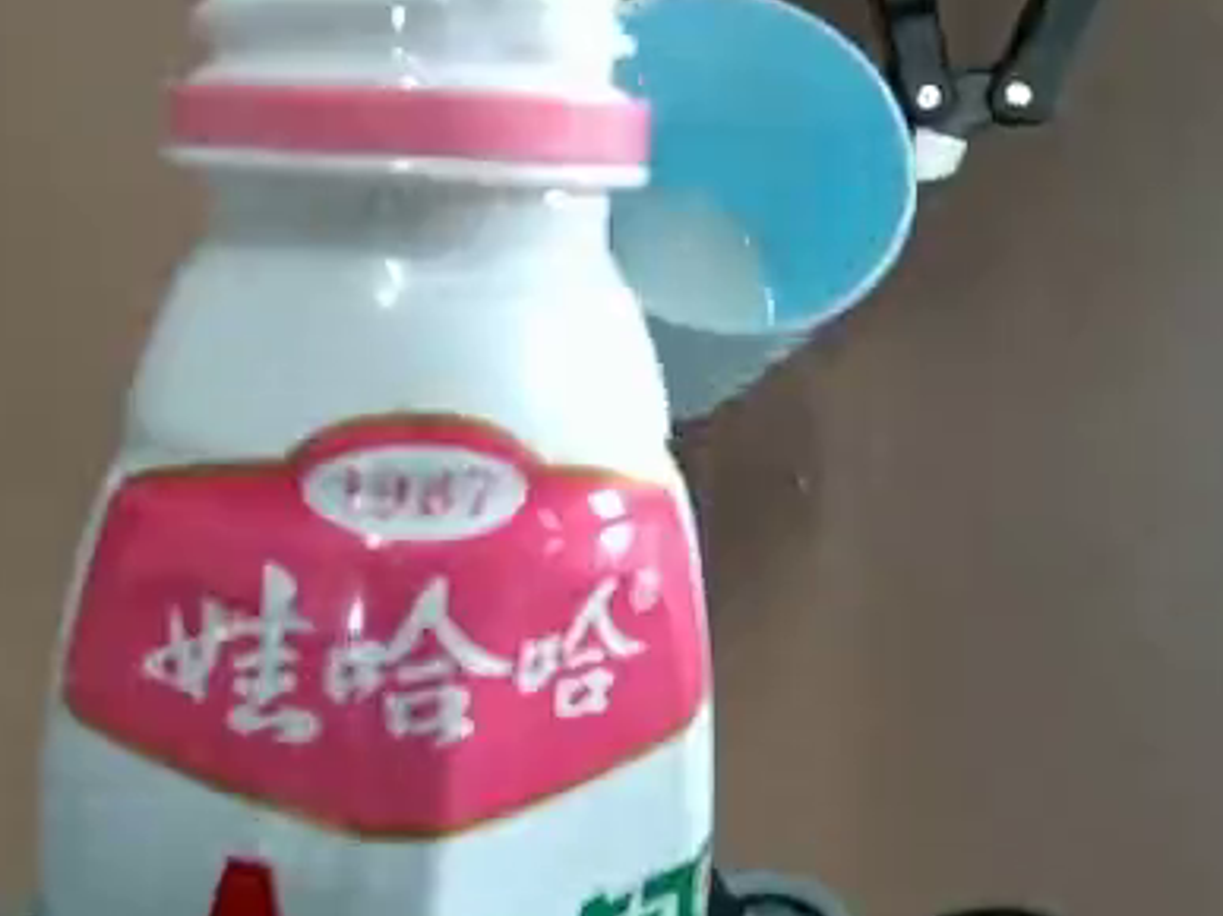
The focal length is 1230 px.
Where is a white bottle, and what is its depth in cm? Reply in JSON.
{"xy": [374, 769], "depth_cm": 8.5}
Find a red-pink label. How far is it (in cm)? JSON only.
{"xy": [402, 626], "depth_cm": 8.6}
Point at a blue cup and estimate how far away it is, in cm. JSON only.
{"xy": [769, 216], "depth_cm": 29.5}
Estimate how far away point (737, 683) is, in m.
0.288
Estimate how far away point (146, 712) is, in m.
0.089
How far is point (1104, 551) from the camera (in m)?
0.308
